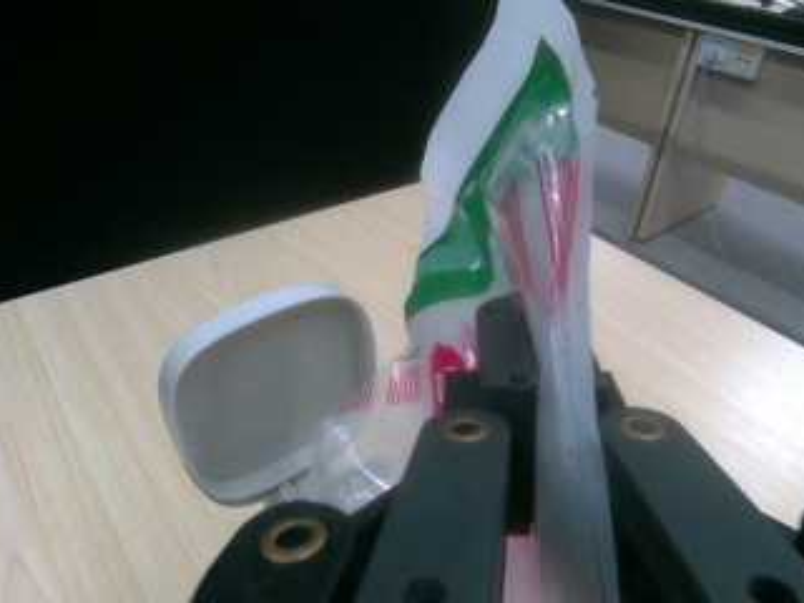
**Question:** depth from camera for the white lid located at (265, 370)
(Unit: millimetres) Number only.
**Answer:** 182

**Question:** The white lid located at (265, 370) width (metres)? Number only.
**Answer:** 0.074

